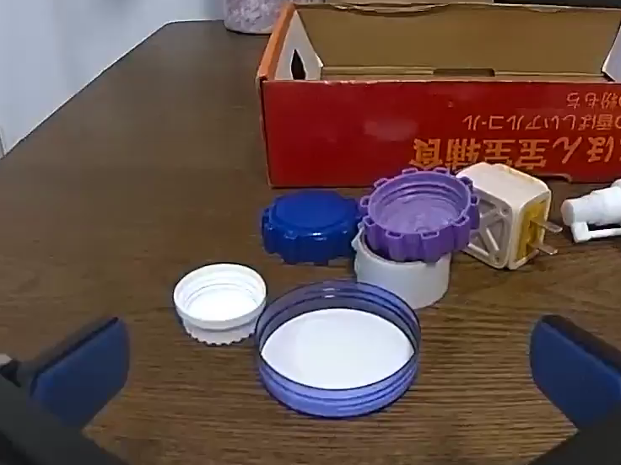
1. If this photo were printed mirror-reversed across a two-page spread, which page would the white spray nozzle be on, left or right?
Left
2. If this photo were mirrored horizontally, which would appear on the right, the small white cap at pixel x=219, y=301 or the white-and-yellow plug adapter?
The small white cap
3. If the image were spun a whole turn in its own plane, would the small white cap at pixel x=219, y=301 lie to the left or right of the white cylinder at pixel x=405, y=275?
Left
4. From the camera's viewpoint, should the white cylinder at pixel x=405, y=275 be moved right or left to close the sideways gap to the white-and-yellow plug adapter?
Right
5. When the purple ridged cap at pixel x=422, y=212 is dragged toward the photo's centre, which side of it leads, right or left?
Left
